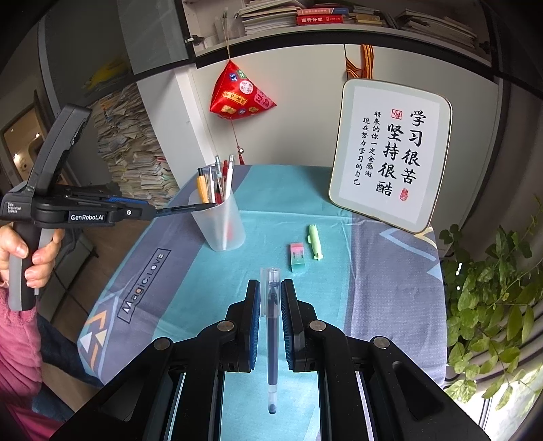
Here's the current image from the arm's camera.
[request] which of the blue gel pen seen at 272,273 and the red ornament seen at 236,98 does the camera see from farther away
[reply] The red ornament
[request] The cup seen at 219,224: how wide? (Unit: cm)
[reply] About 6.6 centimetres
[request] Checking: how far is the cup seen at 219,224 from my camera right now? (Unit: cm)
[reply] About 30.3 centimetres
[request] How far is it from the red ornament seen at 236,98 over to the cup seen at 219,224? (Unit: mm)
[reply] About 409 millimetres
